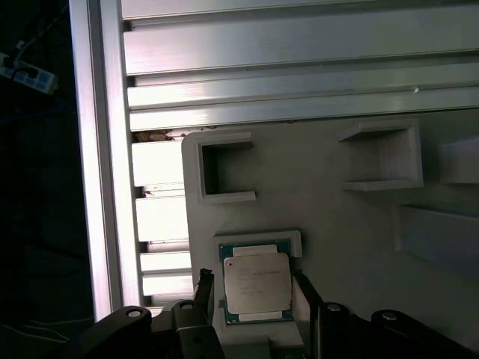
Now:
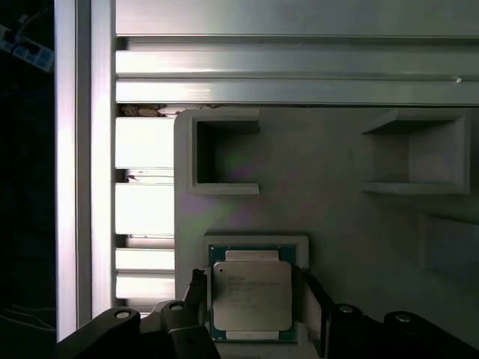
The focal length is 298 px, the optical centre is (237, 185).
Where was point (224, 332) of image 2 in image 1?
[237, 315]
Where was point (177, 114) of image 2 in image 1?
[182, 136]
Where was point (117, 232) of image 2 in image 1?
[140, 240]
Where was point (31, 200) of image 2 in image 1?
[41, 218]
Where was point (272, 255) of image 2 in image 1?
[272, 248]
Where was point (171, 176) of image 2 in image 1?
[181, 189]
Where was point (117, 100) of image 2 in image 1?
[132, 129]
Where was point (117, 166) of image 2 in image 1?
[136, 185]
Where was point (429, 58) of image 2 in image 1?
[390, 73]
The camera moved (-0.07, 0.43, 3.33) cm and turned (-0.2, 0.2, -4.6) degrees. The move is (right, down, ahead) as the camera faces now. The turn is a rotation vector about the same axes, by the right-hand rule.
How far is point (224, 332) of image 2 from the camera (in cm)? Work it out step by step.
In image 1: (237, 315)
Lens distortion: small
Without the rotation = (237, 315) rotated by (0.2, -0.2, 4.6) degrees = (226, 313)
Disparity in y = 313 − 332 = -19 px
Pixels from centre = 313 − 185 = 128 px
Depth = (focal length × move down − pixels from centre × move ahead) / disparity = (298 × 0.43 − 128 × 3.33) / (-19) = (128.14 − 426.24) / (-19) = -298.1 / (-19) = 15.7 cm
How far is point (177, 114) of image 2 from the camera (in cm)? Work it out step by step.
In image 1: (182, 136)
Lens distortion: small
Without the rotation = (182, 136) rotated by (0.2, -0.2, 4.6) degrees = (185, 131)
Disparity in y = 131 − 114 = 17 px
Pixels from centre = 131 − 185 = -54 px
Depth = (focal length × move down − pixels from centre × move ahead) / disparity = (298 × 0.43 − (-54) × 3.33) / 17 = (128.14 − (-179.82)) / 17 = 307.96 / 17 = 18.1 cm
